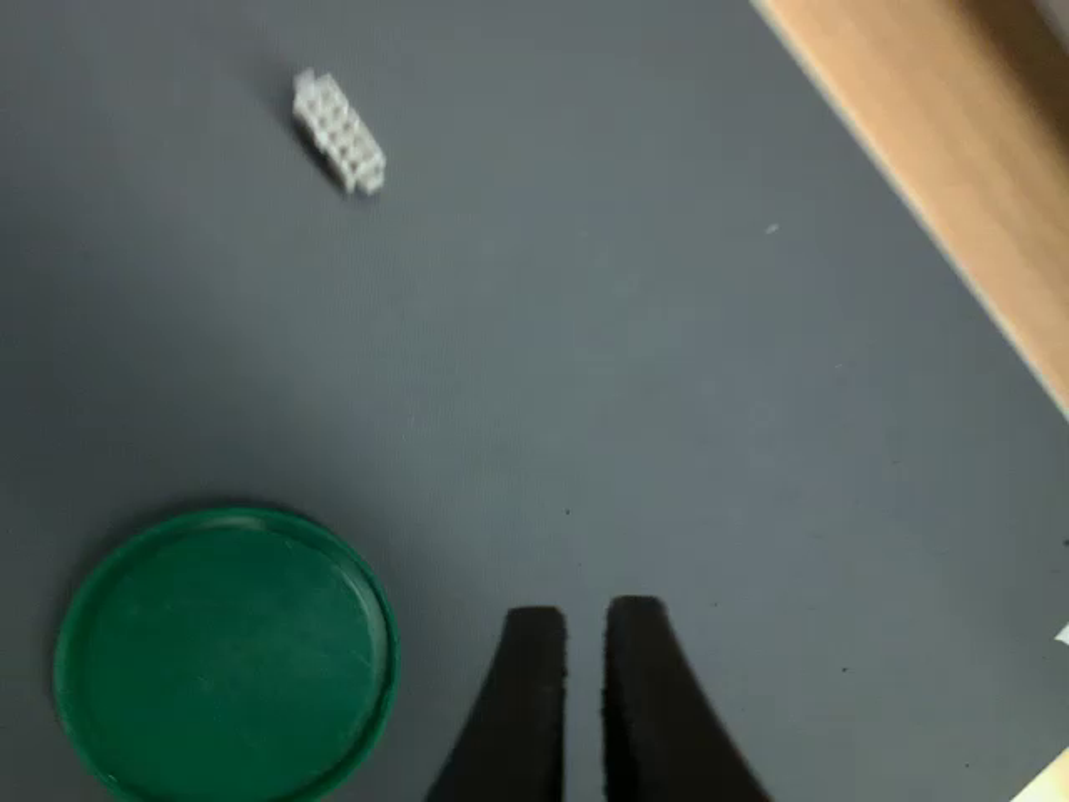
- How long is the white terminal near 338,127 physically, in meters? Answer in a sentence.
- Tip to tip, the white terminal near 338,127 measures about 0.035 meters.
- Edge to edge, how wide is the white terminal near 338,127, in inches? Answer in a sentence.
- Side to side, the width of the white terminal near 338,127 is about 0.5 inches.
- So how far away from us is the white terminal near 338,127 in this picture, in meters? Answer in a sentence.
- Looking through the camera, the white terminal near 338,127 is about 0.265 meters away.
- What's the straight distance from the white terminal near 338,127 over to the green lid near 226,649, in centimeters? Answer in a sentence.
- The straight-line distance between the white terminal near 338,127 and the green lid near 226,649 is 14.0 centimeters.
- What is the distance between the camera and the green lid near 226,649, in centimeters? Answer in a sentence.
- In camera coordinates, the green lid near 226,649 has a depth of 26.9 centimeters.
